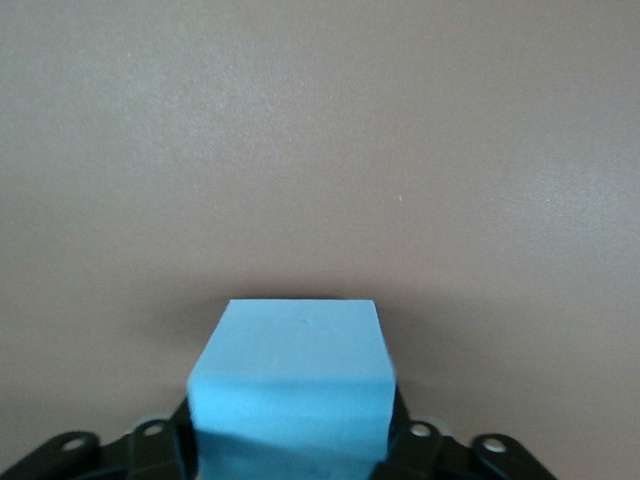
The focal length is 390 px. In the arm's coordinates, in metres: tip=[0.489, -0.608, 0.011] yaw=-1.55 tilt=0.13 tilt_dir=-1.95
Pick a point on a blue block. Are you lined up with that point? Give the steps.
Blue block: at (292, 389)
Going straight down, the gripper lands at: (298, 390)
Error right in the picture ≈ -0.003 m
Error up in the picture ≈ 0.025 m
Picture right, in the arm's axes = (cos(yaw), sin(yaw)) = (cos(-1.55), sin(-1.55)) = (0.021, -1.000)
Picture up, in the arm's axes = (-sin(yaw), cos(yaw)) = (1.000, 0.021)
Move = error right * picture right + error up * picture up = -0.003 * (0.021, -1.000) + 0.025 * (1.000, 0.021) = (0.025, 0.004) m
New position = tip + move = (0.489, -0.608) + (0.025, 0.004) = (0.514, -0.604) m
Distance to move = sqrt(0.025^2 + 0.004^2) = 0.025 m
Lined up (within 0.02 m)? 0.025 >= 0.02, so no
